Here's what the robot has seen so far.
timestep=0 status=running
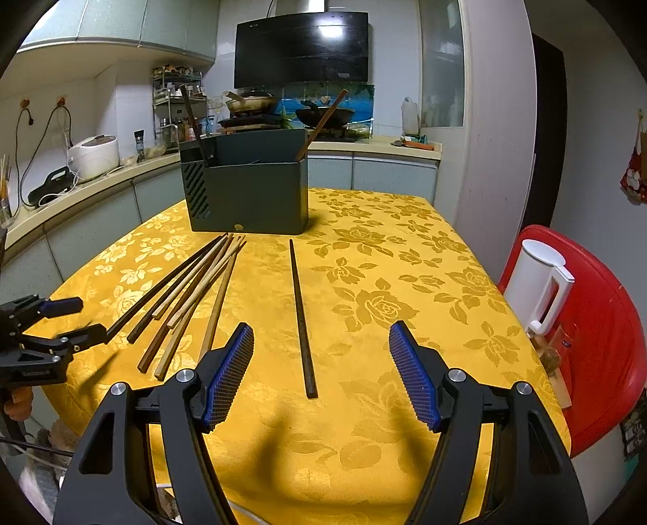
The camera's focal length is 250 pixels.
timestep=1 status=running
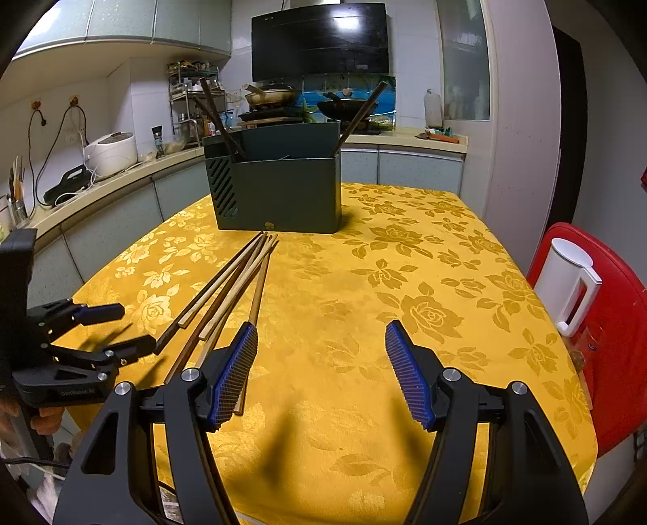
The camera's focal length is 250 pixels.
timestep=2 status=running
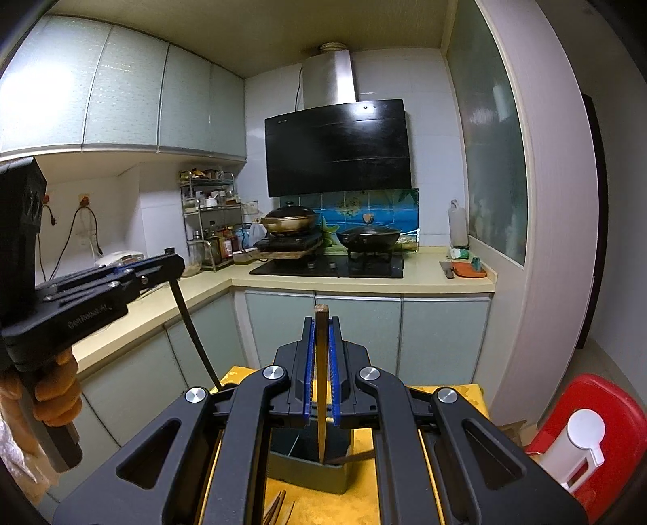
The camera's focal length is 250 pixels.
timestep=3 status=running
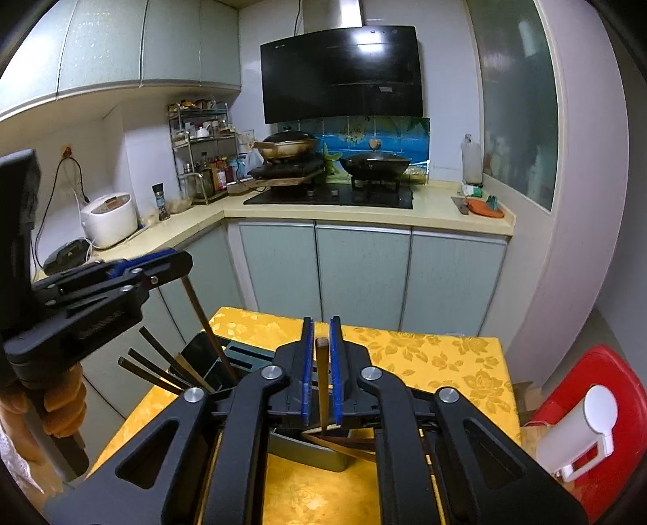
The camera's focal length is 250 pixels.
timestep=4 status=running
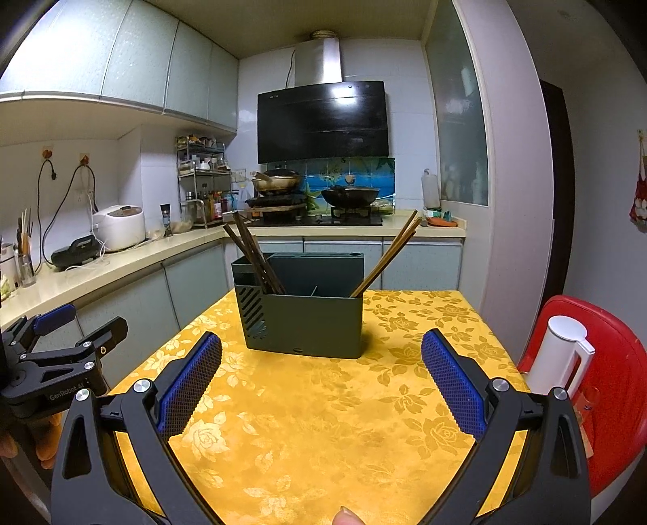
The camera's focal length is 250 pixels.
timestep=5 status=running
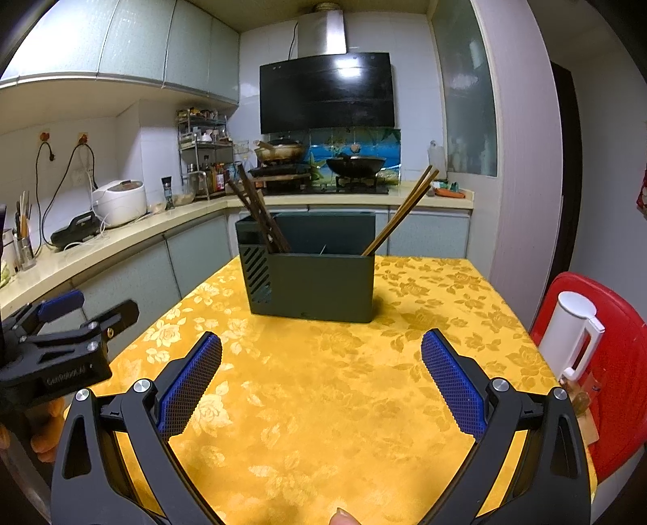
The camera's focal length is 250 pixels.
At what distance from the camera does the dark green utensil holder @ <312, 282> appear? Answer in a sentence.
The distance from the camera to the dark green utensil holder @ <312, 282> is 372 mm.
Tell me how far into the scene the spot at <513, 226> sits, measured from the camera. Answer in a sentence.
The spot at <513, 226> has a depth from the camera of 687 mm.
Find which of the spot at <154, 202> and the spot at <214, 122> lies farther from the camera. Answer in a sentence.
Of the pair the spot at <154, 202> and the spot at <214, 122>, the one farther out is the spot at <214, 122>.
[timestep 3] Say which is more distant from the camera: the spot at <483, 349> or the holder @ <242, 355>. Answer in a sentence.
Depth comparison of the spot at <483, 349> and the holder @ <242, 355>: the farther is the spot at <483, 349>.
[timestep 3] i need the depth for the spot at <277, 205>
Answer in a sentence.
Along the camera's viewing axis, the spot at <277, 205> is 1011 mm out.
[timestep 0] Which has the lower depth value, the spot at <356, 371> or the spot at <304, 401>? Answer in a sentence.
For the spot at <356, 371> versus the spot at <304, 401>, closer to the camera is the spot at <304, 401>.
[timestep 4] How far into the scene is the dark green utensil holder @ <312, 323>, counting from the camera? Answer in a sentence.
Looking through the camera, the dark green utensil holder @ <312, 323> is about 386 mm away.
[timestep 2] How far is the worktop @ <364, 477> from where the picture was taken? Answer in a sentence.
The worktop @ <364, 477> has a depth from the camera of 303 mm.
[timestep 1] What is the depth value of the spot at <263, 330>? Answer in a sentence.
The spot at <263, 330> has a depth from the camera of 214 mm.
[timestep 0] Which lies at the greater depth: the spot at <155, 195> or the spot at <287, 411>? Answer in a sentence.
Of the spot at <155, 195> and the spot at <287, 411>, the more remote from the camera is the spot at <155, 195>.
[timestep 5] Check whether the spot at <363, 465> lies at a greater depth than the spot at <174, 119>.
no
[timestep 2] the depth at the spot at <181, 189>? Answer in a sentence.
From the look of it, the spot at <181, 189> is 1264 mm from the camera.
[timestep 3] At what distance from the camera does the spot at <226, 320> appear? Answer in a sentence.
The picture puts the spot at <226, 320> at a depth of 553 mm.
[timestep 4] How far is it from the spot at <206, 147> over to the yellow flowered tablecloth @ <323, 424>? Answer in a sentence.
Measured in 3D, the distance from the spot at <206, 147> to the yellow flowered tablecloth @ <323, 424> is 1684 mm.
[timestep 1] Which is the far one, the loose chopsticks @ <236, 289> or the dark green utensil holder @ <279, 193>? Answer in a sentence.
Between the dark green utensil holder @ <279, 193> and the loose chopsticks @ <236, 289>, the one that lies farther from the camera is the dark green utensil holder.
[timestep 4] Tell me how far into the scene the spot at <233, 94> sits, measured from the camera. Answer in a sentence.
The spot at <233, 94> has a depth from the camera of 1458 mm.
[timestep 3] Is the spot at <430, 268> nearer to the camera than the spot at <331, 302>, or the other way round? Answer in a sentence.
Looking at the spot at <331, 302> and the spot at <430, 268>, the camera sits closer to the spot at <430, 268>.
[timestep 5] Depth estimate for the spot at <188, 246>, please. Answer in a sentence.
The z-distance from the camera to the spot at <188, 246> is 956 mm.
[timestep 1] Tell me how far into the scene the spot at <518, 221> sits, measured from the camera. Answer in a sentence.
The distance between the lens and the spot at <518, 221> is 701 mm.
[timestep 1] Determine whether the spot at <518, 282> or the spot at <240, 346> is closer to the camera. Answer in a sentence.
In the depth comparison of the spot at <518, 282> and the spot at <240, 346>, the closer one is the spot at <240, 346>.
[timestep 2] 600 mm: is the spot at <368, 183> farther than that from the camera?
yes
